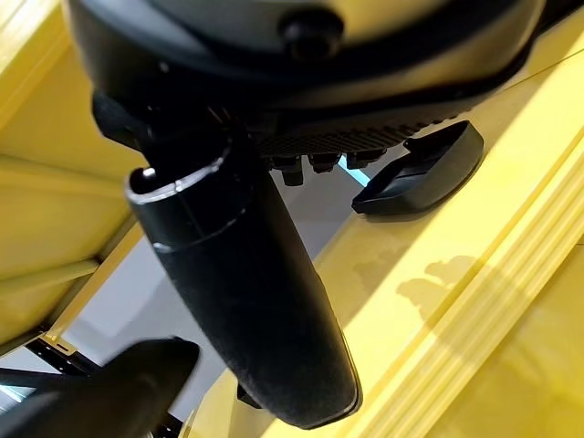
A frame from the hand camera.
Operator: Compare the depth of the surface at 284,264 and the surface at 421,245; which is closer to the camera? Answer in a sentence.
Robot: Depth-wise, of the surface at 284,264 and the surface at 421,245, the nearer is the surface at 284,264.
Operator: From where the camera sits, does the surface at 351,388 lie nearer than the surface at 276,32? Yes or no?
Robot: No.
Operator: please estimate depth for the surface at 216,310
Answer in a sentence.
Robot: In camera coordinates, the surface at 216,310 has a depth of 0.062 m.
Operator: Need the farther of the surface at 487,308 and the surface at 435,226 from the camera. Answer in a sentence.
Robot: Given the surface at 487,308 and the surface at 435,226, the farther one from the lens is the surface at 435,226.
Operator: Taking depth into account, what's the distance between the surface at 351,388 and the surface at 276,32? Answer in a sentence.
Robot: The vector from the surface at 351,388 to the surface at 276,32 has a length of 0.091 m.
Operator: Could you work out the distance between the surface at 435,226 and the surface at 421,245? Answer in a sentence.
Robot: The straight-line distance between the surface at 435,226 and the surface at 421,245 is 0.025 m.
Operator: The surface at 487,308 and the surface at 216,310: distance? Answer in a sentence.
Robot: A string stretched from the surface at 487,308 to the surface at 216,310 would measure 0.210 m.
